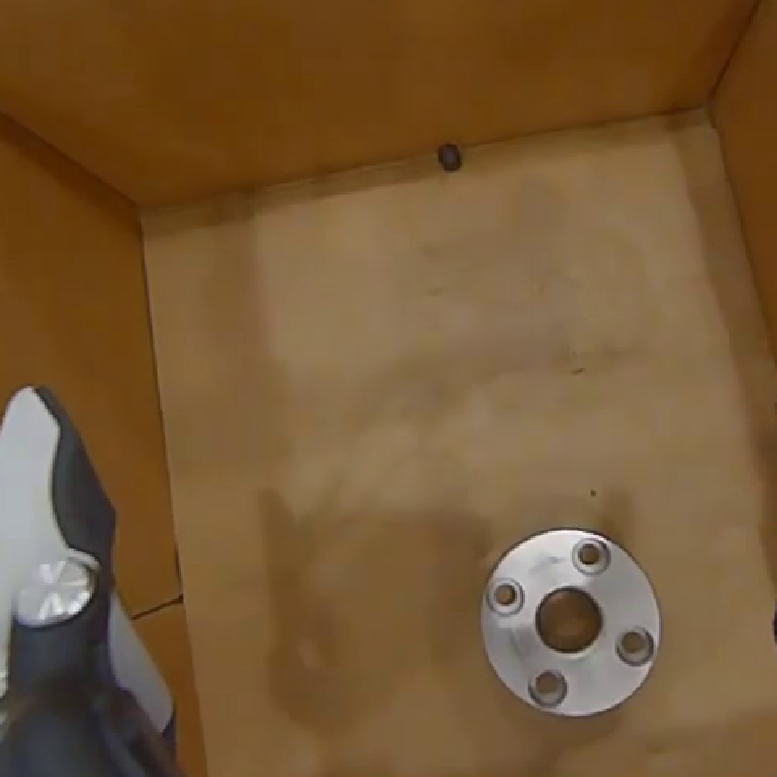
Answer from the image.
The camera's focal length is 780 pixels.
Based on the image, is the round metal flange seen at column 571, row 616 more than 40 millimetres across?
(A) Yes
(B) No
A

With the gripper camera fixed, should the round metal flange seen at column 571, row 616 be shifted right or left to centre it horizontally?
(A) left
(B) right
A

